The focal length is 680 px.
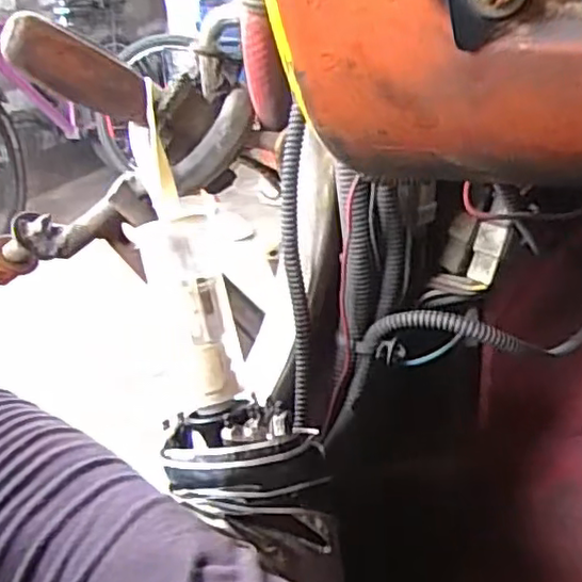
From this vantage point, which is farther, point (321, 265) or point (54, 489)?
point (321, 265)

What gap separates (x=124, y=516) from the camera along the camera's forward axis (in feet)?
0.746

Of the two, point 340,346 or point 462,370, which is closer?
point 340,346

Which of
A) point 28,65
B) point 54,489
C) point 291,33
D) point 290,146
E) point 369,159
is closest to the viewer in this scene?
point 291,33

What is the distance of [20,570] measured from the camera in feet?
0.711

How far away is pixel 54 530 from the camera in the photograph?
22.4cm

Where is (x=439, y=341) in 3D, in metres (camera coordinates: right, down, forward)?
(0.075, 0.025, 0.338)

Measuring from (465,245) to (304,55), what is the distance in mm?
184

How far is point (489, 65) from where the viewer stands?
0.158 m

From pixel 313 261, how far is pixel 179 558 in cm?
16.2

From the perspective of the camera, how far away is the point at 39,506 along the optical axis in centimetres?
23.1

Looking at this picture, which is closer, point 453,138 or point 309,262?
point 453,138

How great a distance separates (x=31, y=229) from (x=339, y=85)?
0.298 m

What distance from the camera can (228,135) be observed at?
323 mm

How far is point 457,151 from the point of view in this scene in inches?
7.40

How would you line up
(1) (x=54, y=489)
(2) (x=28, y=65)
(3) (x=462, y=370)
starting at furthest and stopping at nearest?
(3) (x=462, y=370), (2) (x=28, y=65), (1) (x=54, y=489)

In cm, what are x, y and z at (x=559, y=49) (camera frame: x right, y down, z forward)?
(5.9, -5.3, 14.9)

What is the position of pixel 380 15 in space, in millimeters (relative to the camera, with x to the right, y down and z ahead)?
(21, -65, 160)

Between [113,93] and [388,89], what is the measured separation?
0.179 m

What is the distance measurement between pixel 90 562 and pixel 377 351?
0.171m

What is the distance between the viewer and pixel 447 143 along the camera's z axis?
185mm

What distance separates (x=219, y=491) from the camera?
0.278 meters

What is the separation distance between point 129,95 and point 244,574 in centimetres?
21.6
